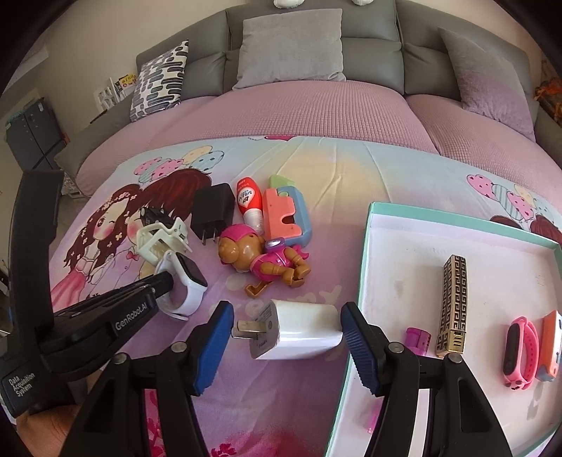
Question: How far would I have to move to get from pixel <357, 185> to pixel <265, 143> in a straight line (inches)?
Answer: 6.8 in

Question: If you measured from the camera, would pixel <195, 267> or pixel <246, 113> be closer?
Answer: pixel <195, 267>

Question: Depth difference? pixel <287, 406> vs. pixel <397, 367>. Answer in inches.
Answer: 2.4 in

